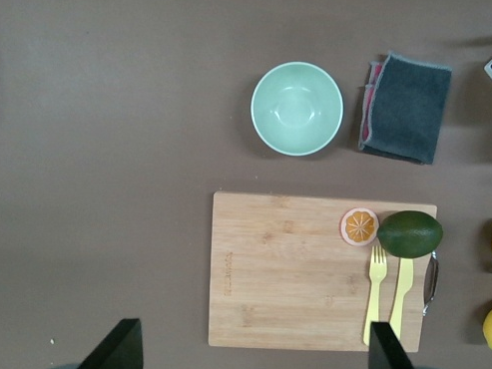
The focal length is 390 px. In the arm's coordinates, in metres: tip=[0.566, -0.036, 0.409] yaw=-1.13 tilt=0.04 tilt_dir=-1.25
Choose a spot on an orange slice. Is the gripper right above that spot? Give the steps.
Orange slice: at (358, 223)
Going straight down, the gripper lands at: (264, 198)
Gap right in the image ≈ 0.137 m
Gap up in the image ≈ -0.039 m
Image right, in the arm's axes = (cos(yaw), sin(yaw)) = (cos(-1.13), sin(-1.13)) = (0.427, -0.904)
Image up, in the arm's axes = (-sin(yaw), cos(yaw)) = (0.904, 0.427)
Move = gap right × image right + gap up × image up = 0.137 × (0.427, -0.904) + (-0.039) × (0.904, 0.427) = (0.023, -0.141) m
New position = tip + move = (0.566, -0.036) + (0.023, -0.141) = (0.589, -0.177) m
Length of the move = √(0.023² + (-0.141)²) = 0.143 m
Lined up (within 0.02 m)? 0.143 ≥ 0.02, so no
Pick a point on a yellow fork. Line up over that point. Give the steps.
Yellow fork: at (378, 257)
Going straight down, the gripper lands at: (264, 198)
Gap right in the image ≈ 0.168 m
Gap up in the image ≈ -0.091 m
Image right, in the arm's axes = (cos(yaw), sin(yaw)) = (cos(-1.13), sin(-1.13)) = (0.427, -0.904)
Image up, in the arm's axes = (-sin(yaw), cos(yaw)) = (0.904, 0.427)
Move = gap right × image right + gap up × image up = 0.168 × (0.427, -0.904) + (-0.091) × (0.904, 0.427) = (-0.011, -0.191) m
New position = tip + move = (0.566, -0.036) + (-0.011, -0.191) = (0.555, -0.227) m
Length of the move = √((-0.011)² + (-0.191)²) = 0.191 m
Already lined up (within 0.02 m)? 0.191 ≥ 0.02, so no
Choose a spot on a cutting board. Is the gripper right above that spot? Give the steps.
Cutting board: at (289, 285)
Going straight down, the gripper lands at: (264, 198)
Gap right in the image ≈ 0.037 m
Gap up in the image ≈ -0.133 m
Image right, in the arm's axes = (cos(yaw), sin(yaw)) = (cos(-1.13), sin(-1.13)) = (0.427, -0.904)
Image up, in the arm's axes = (-sin(yaw), cos(yaw)) = (0.904, 0.427)
Move = gap right × image right + gap up × image up = 0.037 × (0.427, -0.904) + (-0.133) × (0.904, 0.427) = (-0.104, -0.090) m
New position = tip + move = (0.566, -0.036) + (-0.104, -0.090) = (0.462, -0.126) m
Length of the move = √((-0.104)² + (-0.090)²) = 0.138 m
Lined up (within 0.02 m)? 0.138 ≥ 0.02, so no
